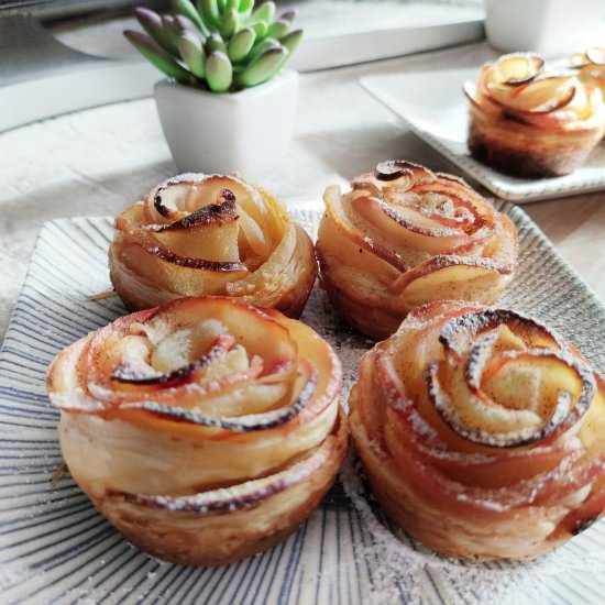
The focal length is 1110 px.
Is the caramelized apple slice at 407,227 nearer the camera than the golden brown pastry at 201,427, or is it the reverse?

golden brown pastry

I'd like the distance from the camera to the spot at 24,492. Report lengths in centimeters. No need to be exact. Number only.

30

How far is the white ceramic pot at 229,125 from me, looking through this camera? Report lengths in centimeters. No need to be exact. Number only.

47

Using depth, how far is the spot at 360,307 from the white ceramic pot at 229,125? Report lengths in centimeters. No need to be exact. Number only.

14

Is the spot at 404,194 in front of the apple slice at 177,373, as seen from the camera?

No.

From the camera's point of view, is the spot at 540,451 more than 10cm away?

Yes.

